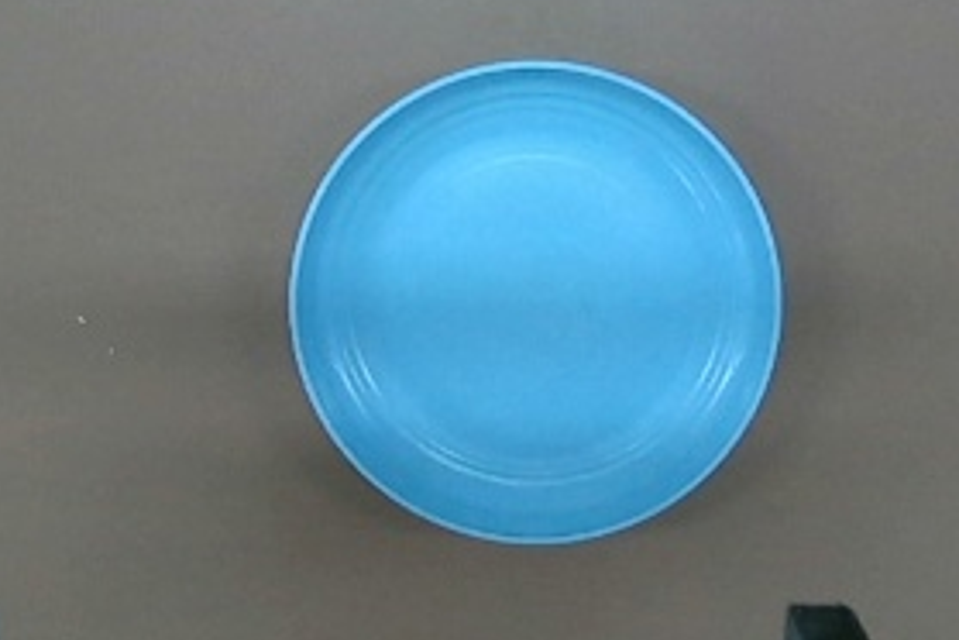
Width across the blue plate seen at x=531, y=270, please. About 196 millimeters, judging by the image.
